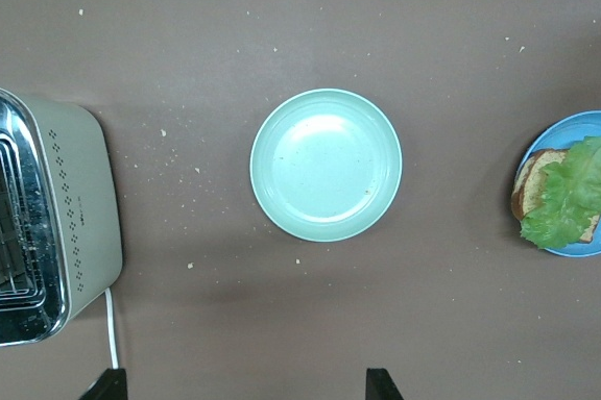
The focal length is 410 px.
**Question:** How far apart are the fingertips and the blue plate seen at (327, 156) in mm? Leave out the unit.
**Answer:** 415

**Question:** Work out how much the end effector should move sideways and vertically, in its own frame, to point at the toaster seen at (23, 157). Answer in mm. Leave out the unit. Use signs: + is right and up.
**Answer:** [-214, 104]

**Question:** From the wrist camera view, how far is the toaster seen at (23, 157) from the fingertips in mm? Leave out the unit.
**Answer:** 313

